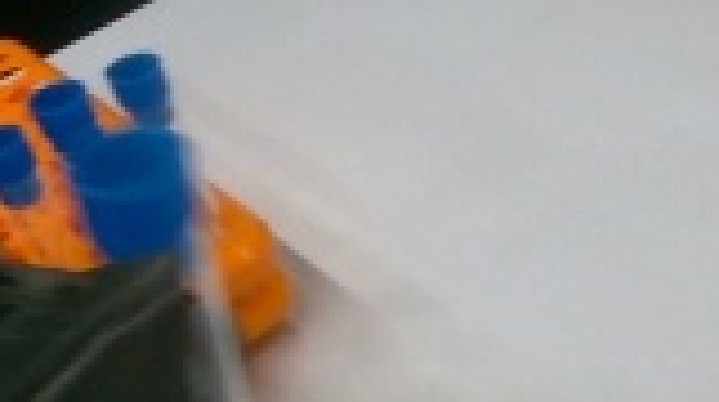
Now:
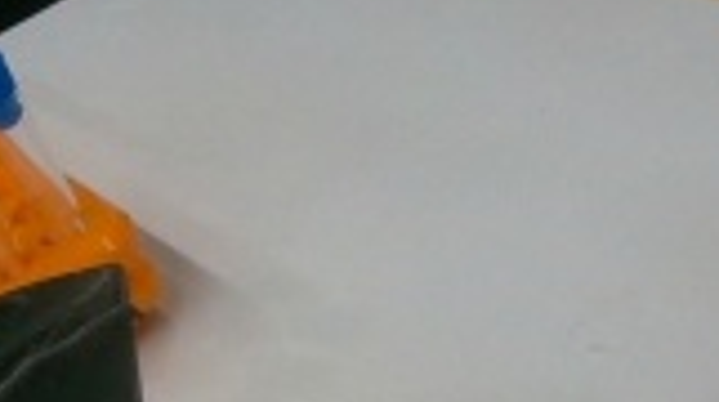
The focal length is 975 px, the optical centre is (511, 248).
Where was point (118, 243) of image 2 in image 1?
[256, 252]
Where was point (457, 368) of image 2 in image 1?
out of view
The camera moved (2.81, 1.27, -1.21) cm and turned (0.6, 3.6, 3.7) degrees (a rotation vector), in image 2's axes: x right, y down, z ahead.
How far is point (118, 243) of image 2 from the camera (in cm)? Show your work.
In image 1: (256, 252)
Lens distortion: small
Without the rotation = (256, 252) rotated by (-0.6, -3.6, -3.7) degrees = (190, 281)
Shift in x = 190 - 118 = 72 px
Pixels from centre = 190 - 511 = -321 px
Depth = (focal length · move right - pixels from centre · move ahead) / shift = (975 · 2.81 - (-321) · (-1.21)) / 72 = (2739.75 - 388.41) / 72 = 2351.34 / 72 = 32.7 cm
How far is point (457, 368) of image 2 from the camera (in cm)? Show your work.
In image 1: out of view, so can't triangulate
Depth ≈ 31.1 cm
